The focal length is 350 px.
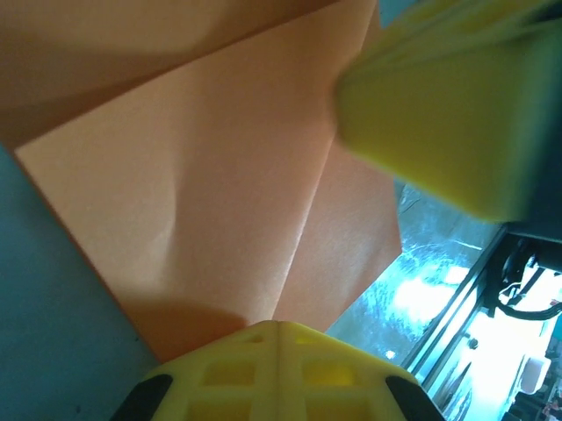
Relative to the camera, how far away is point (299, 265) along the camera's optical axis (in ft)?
0.34

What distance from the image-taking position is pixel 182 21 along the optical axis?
62 millimetres

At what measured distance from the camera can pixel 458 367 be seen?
0.27m

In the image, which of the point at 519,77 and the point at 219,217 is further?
the point at 219,217

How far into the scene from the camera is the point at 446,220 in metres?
0.18

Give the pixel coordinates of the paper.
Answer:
(212,194)

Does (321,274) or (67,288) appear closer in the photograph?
(67,288)

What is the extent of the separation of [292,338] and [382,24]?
0.09 metres

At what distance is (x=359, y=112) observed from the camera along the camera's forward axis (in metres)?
0.07

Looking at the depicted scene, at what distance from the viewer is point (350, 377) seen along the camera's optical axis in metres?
0.07

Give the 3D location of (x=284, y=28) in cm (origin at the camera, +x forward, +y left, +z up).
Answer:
(7.6, -0.2, 4.1)

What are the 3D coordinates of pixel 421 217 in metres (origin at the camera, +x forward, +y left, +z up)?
(0.158, -0.067, -0.002)

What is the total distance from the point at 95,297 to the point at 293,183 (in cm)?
5.2

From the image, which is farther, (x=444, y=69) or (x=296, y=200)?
(x=296, y=200)

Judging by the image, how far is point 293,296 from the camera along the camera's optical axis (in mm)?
104

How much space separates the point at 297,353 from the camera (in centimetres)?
7.2

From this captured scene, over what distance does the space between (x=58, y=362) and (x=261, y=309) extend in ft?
0.16

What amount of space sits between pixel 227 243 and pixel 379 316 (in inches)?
3.99
